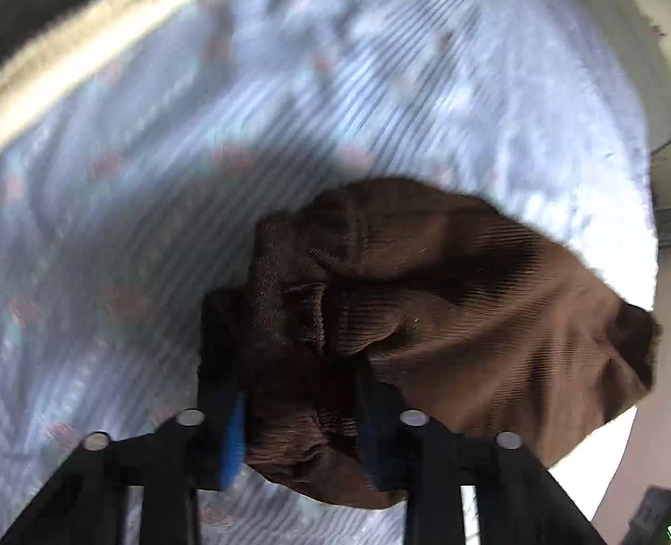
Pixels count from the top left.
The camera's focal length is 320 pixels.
(1) At what distance from the camera does the spot at column 522, row 194 appear?
Solution: 24.5 centimeters
(2) Distance from camera to the spot at column 227, row 79 minus distance to the spot at column 178, row 459: what is it?
Solution: 8.9 centimeters
(3) What's the camera's distance to the spot at column 85, row 239?
Solution: 11.5 centimeters
(4) How far off is the spot at column 103, row 348 from whoever took this picture?
Solution: 11.6 centimeters
(5) The spot at column 236, row 113 — depth?
Solution: 14.7 centimeters
(6) What depth does the camera see the spot at column 415, row 174 at?
Solution: 19.2 centimeters
